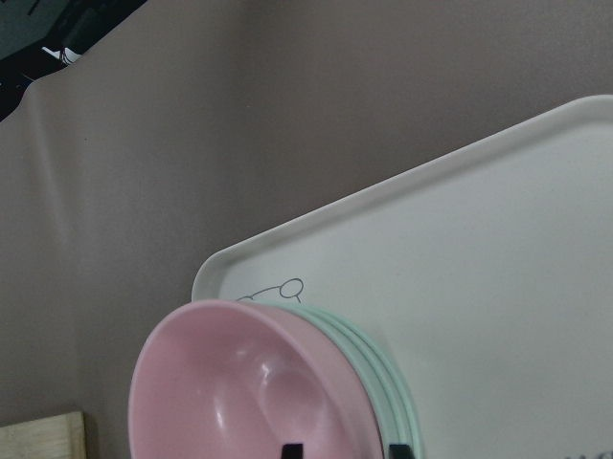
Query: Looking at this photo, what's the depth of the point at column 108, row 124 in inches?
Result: 17.1in.
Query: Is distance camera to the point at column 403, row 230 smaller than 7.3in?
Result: No.
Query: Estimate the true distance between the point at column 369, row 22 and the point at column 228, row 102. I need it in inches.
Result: 5.0in.
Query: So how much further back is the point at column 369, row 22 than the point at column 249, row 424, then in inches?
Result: 2.4in.
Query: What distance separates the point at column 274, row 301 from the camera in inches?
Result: 12.2in.
